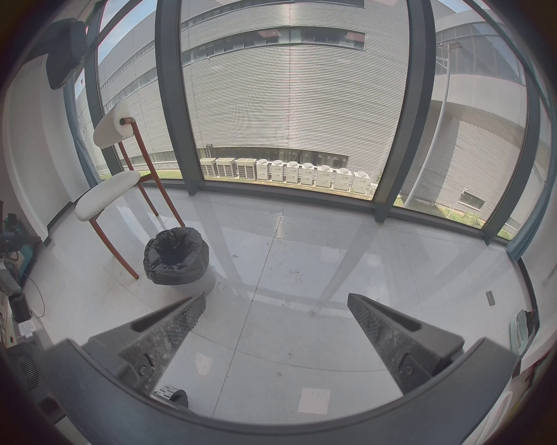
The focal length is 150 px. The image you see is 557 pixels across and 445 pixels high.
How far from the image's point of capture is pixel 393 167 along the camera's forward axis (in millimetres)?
707

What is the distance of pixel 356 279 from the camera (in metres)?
0.634

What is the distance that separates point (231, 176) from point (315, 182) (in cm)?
67.4

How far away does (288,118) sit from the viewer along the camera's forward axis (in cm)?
81.2

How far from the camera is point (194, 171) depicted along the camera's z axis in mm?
1116

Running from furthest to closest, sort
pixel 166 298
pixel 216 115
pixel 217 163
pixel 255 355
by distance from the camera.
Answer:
pixel 217 163 > pixel 216 115 > pixel 166 298 > pixel 255 355

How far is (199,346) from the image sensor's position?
41.8 centimetres

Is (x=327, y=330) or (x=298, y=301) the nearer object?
(x=327, y=330)

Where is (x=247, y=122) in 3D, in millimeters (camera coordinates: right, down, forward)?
(-203, -669, 874)

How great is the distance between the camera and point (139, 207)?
1012 millimetres

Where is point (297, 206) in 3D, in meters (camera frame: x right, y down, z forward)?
(0.136, -0.113, 1.037)

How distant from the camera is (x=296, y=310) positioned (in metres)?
0.546

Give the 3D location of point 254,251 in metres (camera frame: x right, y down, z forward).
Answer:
(-0.121, 0.148, 0.757)

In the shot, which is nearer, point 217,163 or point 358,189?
point 358,189

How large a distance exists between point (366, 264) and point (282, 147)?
880mm

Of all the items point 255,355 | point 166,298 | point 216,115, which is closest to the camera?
point 255,355

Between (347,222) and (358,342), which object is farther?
(347,222)

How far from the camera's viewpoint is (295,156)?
3.190 ft

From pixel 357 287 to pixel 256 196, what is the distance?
887 millimetres

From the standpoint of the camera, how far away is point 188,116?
866 mm

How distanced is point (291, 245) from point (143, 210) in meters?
1.240

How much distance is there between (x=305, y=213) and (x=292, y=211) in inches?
3.41

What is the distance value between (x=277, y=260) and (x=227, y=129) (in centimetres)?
94.8
